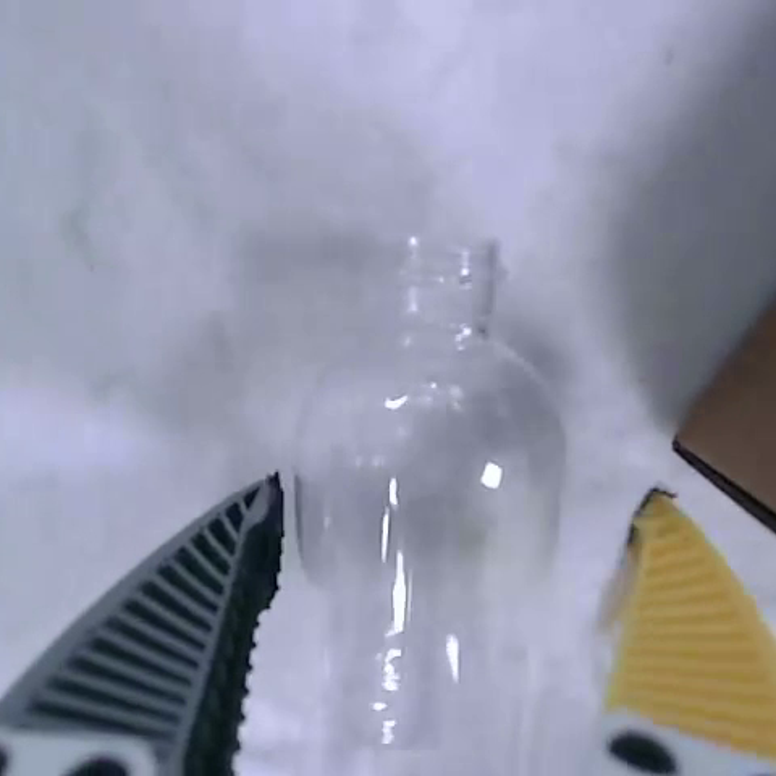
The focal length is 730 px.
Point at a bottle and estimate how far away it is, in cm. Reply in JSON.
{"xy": [430, 448], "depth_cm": 12.6}
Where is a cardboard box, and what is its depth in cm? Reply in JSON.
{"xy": [771, 432], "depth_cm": 11.6}
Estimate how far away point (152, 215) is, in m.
0.12
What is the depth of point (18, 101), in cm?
11.3
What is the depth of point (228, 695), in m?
0.09
